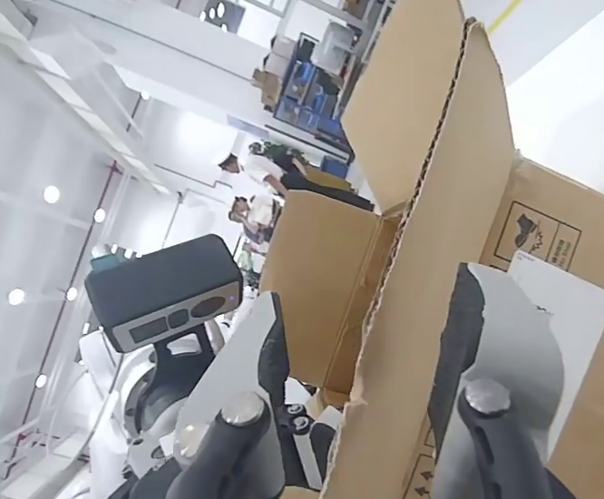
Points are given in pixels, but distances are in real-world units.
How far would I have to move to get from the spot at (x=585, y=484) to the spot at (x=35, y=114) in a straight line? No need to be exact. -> 6.4 m
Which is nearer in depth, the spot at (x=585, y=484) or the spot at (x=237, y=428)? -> the spot at (x=237, y=428)
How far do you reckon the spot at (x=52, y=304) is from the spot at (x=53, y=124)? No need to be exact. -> 2.5 m
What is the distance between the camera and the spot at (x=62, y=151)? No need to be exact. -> 6.1 m
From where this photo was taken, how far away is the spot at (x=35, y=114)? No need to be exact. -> 5.5 m
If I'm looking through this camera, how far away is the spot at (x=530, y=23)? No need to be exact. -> 2.2 m
